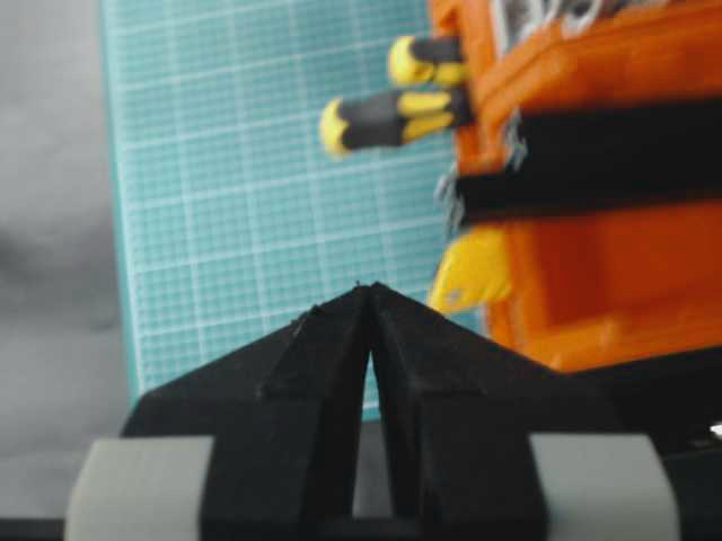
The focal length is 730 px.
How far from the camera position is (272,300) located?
535 millimetres

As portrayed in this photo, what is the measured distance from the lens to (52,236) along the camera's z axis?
0.56 meters

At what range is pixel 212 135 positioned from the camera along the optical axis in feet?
1.83

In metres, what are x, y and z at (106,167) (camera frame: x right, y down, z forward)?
(-0.193, -0.089, 0.567)

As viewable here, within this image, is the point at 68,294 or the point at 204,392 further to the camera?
the point at 68,294

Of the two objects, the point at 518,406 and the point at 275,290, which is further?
the point at 275,290

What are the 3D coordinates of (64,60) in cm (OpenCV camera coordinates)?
(-23.2, -17.6, 58.2)

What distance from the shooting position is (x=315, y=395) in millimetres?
90

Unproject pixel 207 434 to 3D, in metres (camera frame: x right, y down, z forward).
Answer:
(-0.016, 0.017, 0.080)

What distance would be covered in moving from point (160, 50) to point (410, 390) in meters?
0.54

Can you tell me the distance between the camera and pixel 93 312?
55.8 centimetres

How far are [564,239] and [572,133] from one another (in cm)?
4.5

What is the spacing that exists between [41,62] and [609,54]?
1.582ft

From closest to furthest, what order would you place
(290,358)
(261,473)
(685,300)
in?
(261,473) < (290,358) < (685,300)

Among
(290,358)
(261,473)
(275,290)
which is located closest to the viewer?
(261,473)

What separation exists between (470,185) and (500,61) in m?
0.06

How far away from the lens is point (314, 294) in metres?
0.53

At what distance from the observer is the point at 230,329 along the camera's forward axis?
53.5 cm

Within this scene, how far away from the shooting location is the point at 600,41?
0.25 meters

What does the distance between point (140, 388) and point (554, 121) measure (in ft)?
1.23

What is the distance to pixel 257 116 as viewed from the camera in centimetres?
55.6

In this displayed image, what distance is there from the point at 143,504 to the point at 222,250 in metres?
0.49

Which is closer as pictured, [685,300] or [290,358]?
[290,358]
